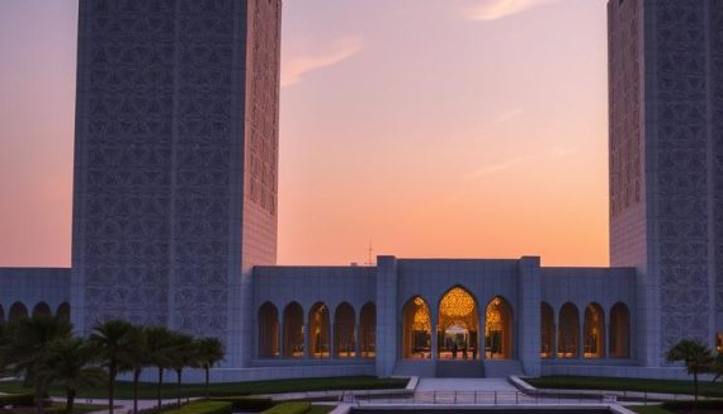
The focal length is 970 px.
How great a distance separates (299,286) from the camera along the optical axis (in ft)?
228

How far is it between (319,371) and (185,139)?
17512mm

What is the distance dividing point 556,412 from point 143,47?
39.2 m

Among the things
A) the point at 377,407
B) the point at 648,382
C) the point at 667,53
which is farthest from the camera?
the point at 667,53

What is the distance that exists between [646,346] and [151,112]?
1430 inches

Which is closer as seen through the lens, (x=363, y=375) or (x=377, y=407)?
(x=377, y=407)

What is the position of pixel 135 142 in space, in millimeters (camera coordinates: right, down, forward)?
(-14676, -4179, 65518)

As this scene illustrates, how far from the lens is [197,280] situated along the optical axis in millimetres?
65103

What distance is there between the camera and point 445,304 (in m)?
76.2

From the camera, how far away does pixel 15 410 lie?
39978mm

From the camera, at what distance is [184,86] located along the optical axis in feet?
215

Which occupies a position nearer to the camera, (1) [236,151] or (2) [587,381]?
(2) [587,381]

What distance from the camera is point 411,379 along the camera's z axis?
56.3 meters

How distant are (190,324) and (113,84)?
16.5 metres

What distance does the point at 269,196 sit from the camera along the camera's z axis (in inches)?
2964

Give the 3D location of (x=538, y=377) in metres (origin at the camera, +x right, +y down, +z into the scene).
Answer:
(11.05, 10.69, 60.08)

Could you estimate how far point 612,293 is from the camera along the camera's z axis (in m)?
67.7

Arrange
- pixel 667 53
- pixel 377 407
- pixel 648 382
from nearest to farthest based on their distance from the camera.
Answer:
pixel 377 407
pixel 648 382
pixel 667 53

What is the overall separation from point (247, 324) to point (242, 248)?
5.31 m

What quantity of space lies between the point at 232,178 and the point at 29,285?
17349 mm

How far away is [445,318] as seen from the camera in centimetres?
7677

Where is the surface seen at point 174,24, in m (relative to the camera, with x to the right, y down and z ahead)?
(-12.23, -12.00, 65.87)

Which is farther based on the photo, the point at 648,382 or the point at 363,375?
the point at 363,375
